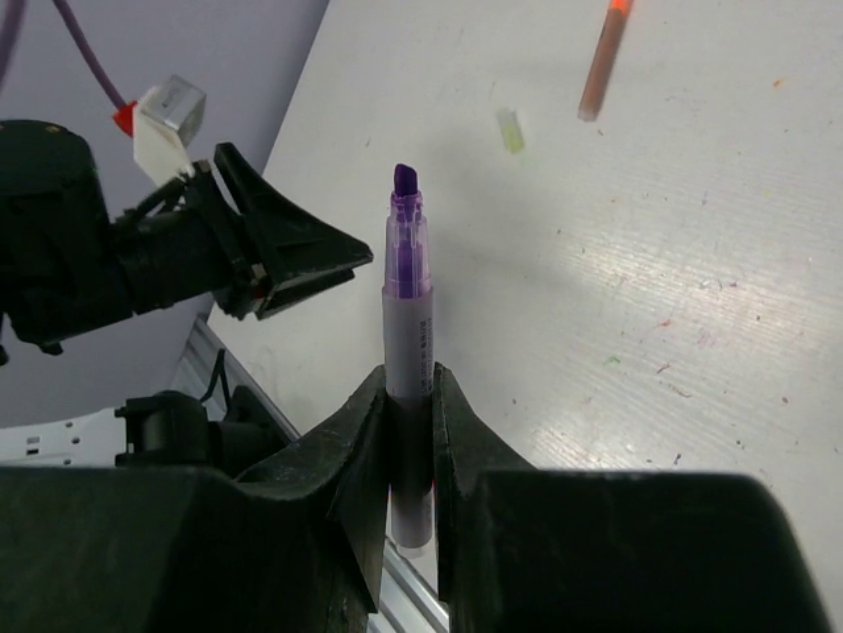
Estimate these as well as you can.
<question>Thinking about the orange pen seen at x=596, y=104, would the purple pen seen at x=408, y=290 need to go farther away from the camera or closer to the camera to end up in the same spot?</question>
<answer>farther</answer>
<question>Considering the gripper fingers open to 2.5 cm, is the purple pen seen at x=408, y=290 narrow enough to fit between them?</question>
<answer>yep</answer>
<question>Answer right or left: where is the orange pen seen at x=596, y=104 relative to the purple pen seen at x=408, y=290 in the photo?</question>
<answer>right</answer>
